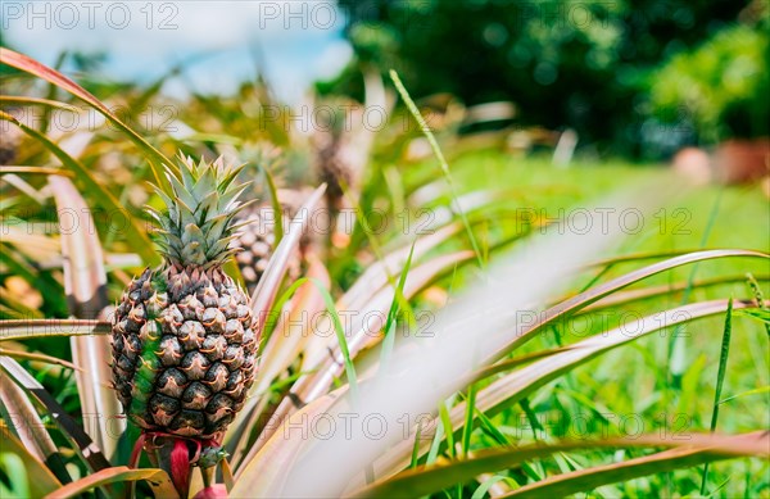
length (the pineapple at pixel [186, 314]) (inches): 9.3
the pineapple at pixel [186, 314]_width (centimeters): 11.7
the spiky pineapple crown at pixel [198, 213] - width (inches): 3.6
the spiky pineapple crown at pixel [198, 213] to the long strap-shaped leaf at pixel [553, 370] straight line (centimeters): 34.6
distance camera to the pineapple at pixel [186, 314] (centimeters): 87.7
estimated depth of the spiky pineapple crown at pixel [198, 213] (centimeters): 89.6
